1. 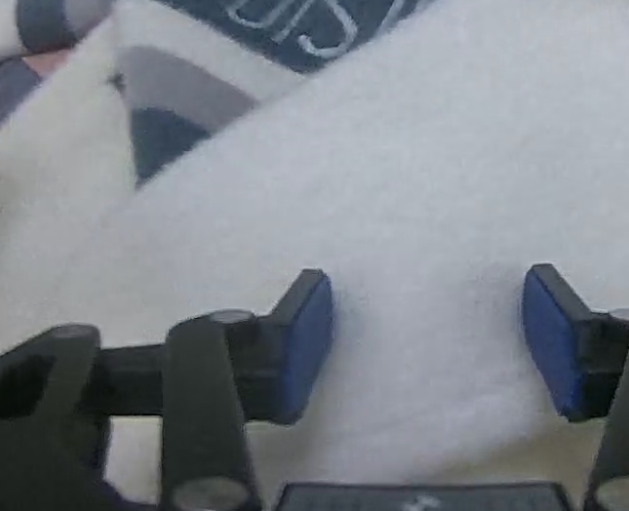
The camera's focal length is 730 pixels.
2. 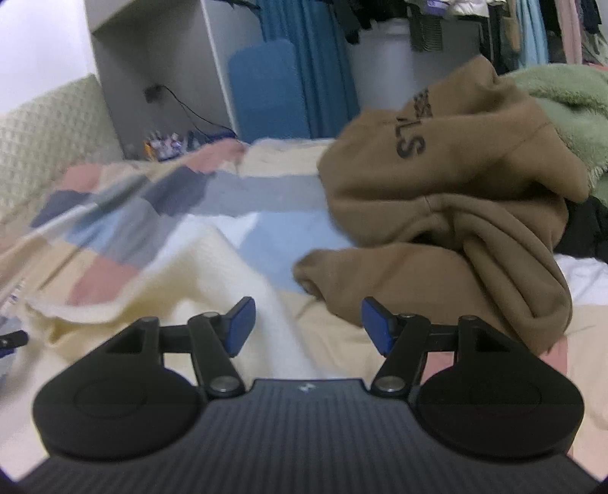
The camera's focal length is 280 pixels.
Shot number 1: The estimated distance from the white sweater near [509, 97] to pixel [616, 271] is 0.062 m.
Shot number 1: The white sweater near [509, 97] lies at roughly 0.192 m from the camera.
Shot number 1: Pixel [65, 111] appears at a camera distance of 0.309 m.
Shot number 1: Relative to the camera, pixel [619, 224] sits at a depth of 0.165 m.
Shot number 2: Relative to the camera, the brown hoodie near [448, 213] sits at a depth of 0.285 m.
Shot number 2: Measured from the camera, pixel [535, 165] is 0.240 m away.
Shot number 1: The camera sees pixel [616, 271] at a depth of 0.158 m.
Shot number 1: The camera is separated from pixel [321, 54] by 0.294 m.
